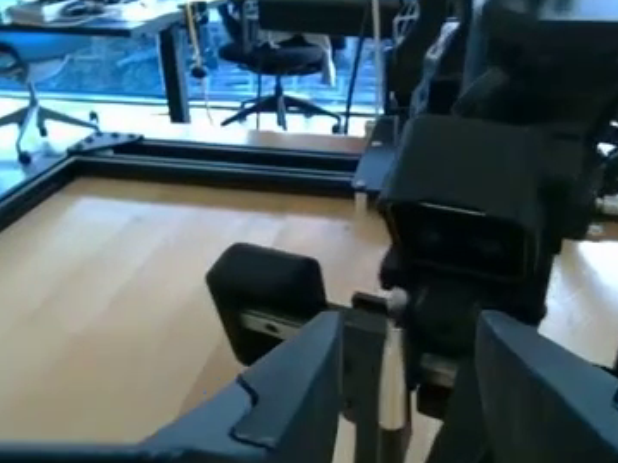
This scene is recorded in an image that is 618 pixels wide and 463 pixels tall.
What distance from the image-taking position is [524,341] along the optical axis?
0.284ft

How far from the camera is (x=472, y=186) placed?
16.2cm

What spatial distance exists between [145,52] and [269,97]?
2.449 feet

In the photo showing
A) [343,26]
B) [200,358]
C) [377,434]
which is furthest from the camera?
[343,26]

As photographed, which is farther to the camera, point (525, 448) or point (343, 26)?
point (343, 26)

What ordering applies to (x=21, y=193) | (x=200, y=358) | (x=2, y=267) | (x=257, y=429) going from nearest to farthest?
1. (x=257, y=429)
2. (x=200, y=358)
3. (x=2, y=267)
4. (x=21, y=193)

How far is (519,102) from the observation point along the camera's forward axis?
20.4 cm

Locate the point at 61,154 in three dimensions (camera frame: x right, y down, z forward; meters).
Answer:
(-0.261, -0.082, 0.609)

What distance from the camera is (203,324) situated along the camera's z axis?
0.39 m

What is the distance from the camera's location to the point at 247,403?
6.8cm

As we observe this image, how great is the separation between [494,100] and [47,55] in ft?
9.60

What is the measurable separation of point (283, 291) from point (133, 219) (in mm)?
363

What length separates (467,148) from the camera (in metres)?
0.17

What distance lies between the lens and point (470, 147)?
0.558ft

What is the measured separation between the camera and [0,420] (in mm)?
320

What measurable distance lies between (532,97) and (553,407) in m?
0.16

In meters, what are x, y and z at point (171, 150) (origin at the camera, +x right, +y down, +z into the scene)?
(-0.150, -0.089, 0.629)

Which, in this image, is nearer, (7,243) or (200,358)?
(200,358)

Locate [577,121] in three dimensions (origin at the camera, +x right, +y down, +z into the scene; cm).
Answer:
(10.1, -4.1, 20.2)

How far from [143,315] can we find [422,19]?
0.30 m

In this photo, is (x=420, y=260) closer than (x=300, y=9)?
Yes

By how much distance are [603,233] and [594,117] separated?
33.3cm

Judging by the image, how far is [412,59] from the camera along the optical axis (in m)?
0.44
